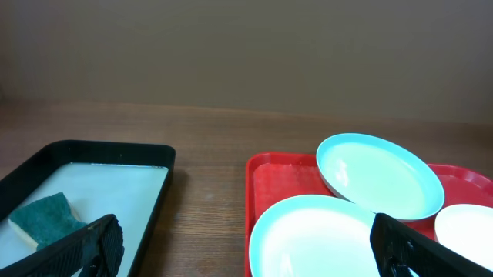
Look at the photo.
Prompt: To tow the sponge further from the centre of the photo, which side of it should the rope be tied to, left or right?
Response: left

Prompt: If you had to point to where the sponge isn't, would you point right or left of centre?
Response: right

